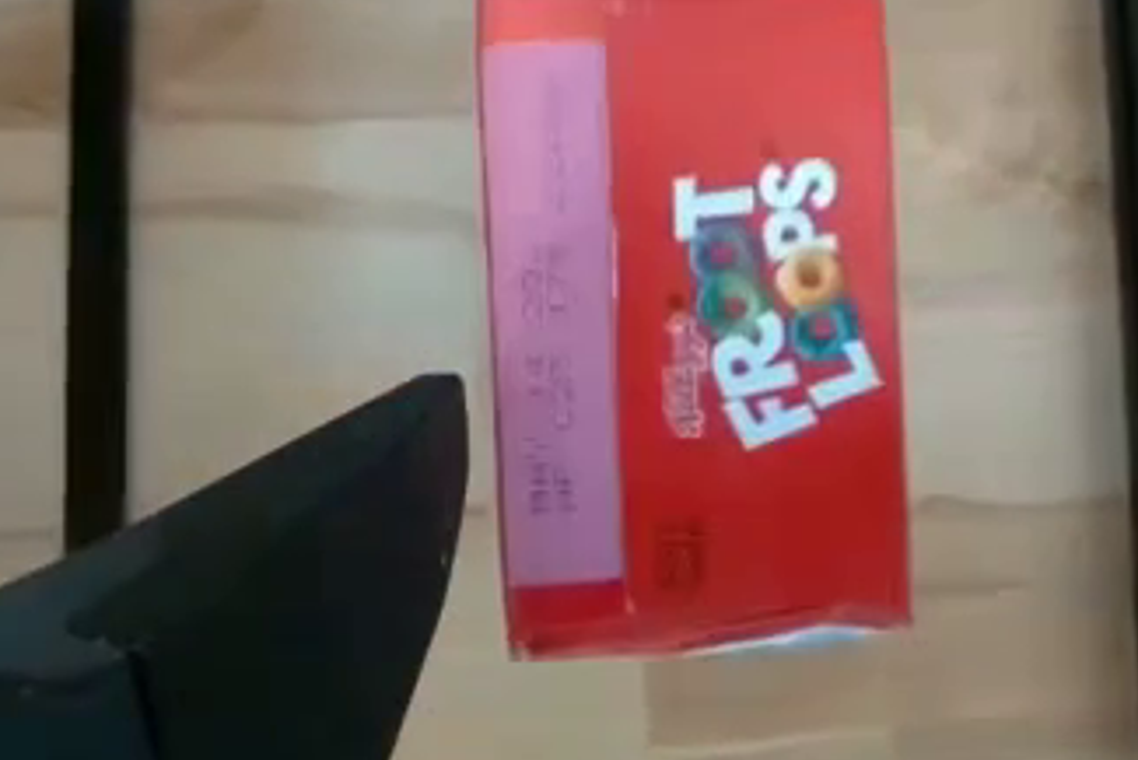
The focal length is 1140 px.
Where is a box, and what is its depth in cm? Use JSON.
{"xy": [684, 85], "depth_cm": 12.0}
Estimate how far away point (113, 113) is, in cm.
22.7
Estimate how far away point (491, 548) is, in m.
0.23
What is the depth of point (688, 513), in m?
0.12
